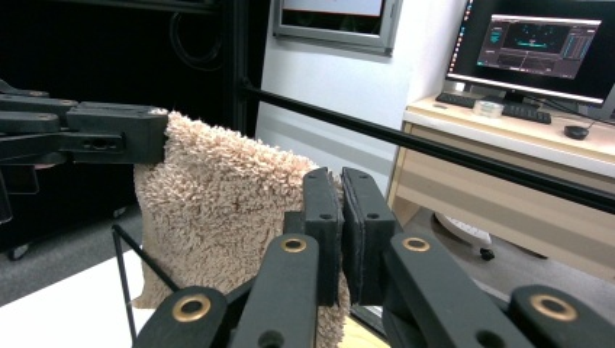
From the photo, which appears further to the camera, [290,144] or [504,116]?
[290,144]

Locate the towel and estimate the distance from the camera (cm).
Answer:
(218, 202), 16.0 cm

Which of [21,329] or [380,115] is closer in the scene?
[21,329]

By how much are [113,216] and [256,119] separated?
896mm

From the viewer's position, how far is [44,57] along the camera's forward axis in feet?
3.388

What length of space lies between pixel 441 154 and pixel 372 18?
66.1 centimetres

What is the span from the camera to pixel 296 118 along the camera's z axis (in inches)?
64.67

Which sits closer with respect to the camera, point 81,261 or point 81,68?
point 81,68

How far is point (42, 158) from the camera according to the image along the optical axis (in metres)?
0.131

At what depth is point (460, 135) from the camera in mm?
1147

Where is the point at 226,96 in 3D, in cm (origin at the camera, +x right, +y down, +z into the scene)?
(-36.1, -35.7, 143.1)

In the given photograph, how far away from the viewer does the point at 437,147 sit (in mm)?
922

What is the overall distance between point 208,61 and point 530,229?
1.486 m

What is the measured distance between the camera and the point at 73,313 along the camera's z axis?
0.432 metres

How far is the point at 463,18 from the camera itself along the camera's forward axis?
1412 mm

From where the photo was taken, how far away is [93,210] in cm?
149.3

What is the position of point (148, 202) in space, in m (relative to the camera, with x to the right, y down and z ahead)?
(-0.082, 0.014, 0.164)
